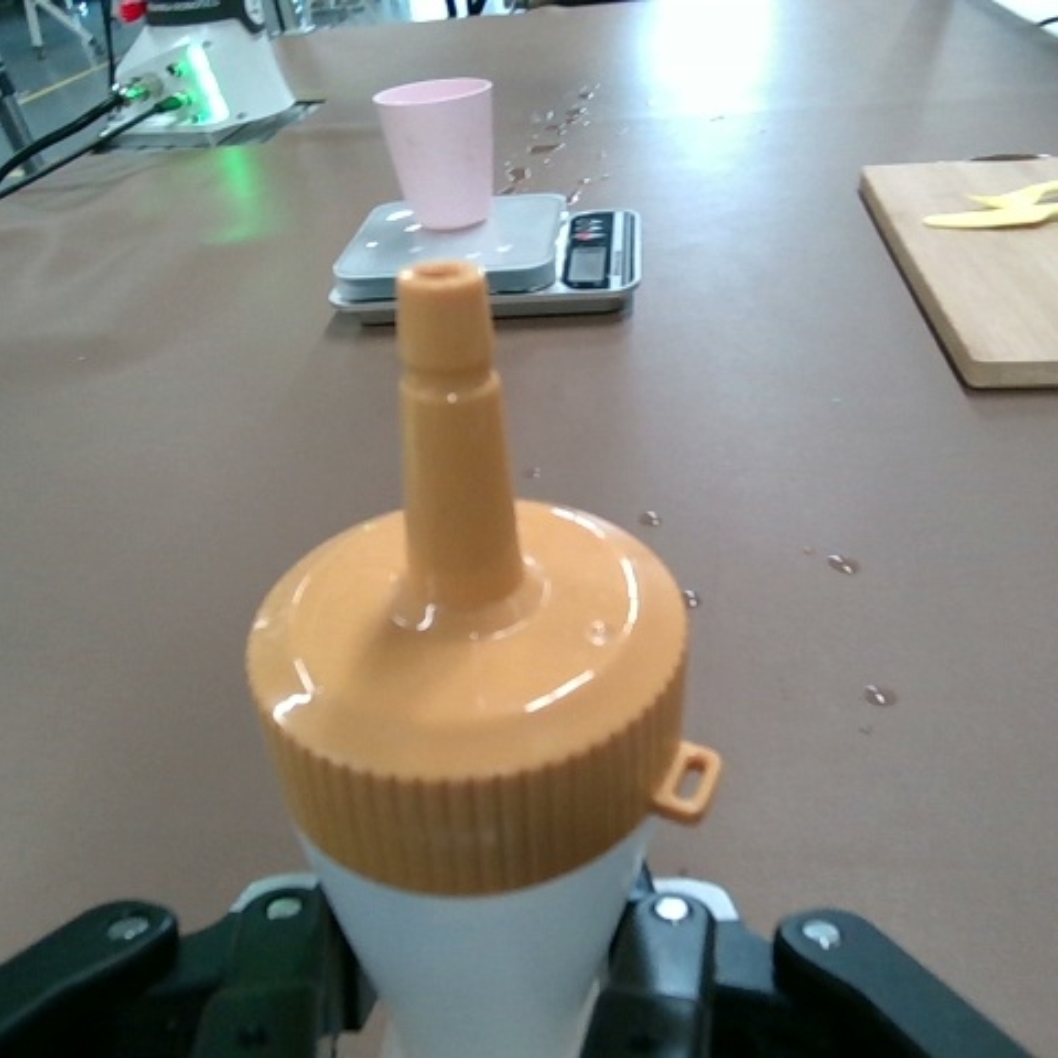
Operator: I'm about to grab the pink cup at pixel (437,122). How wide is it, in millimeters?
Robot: Somewhere near 65 mm.
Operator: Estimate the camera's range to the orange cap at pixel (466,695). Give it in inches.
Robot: That's 3.4 in.
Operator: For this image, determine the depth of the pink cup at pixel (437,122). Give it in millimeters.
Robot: 529 mm.
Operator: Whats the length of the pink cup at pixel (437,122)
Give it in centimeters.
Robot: It comes to about 10.1 cm.
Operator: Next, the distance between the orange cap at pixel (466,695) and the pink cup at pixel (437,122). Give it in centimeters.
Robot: Just about 52.5 cm.
